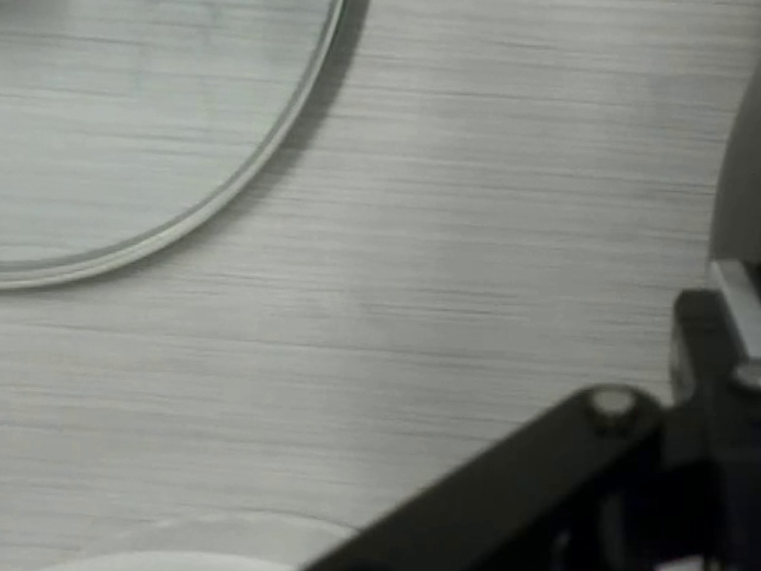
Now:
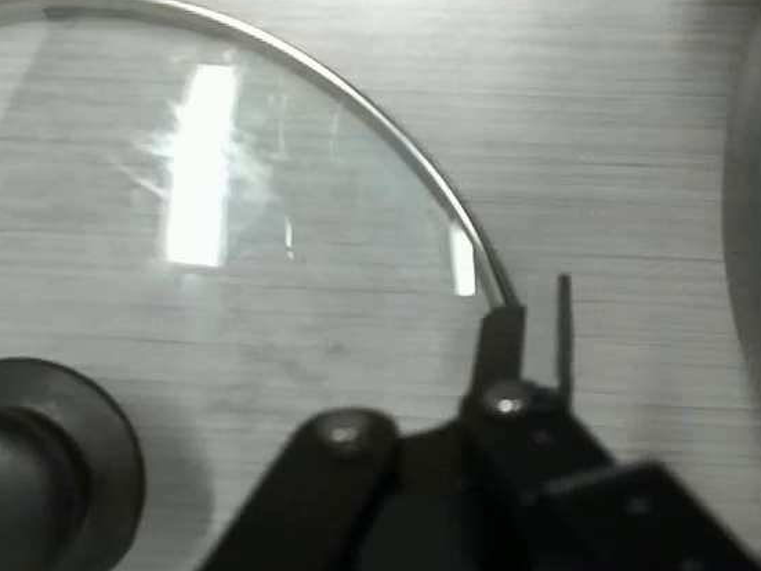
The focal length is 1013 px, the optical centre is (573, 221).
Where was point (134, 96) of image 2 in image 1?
out of view
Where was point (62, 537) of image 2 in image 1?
out of view
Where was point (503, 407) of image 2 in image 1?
on the gripper
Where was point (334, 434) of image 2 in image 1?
on the gripper
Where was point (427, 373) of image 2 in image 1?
out of view
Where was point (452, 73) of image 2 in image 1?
out of view
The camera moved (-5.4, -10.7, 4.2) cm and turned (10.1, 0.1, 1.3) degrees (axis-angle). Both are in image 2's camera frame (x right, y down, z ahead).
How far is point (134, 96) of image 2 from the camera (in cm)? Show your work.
Match in image 1: out of view, so can't triangulate
Depth by eye ≈ 27.3 cm
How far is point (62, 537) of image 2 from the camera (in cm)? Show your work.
Match in image 1: out of view, so can't triangulate
Depth by eye ≈ 23.2 cm
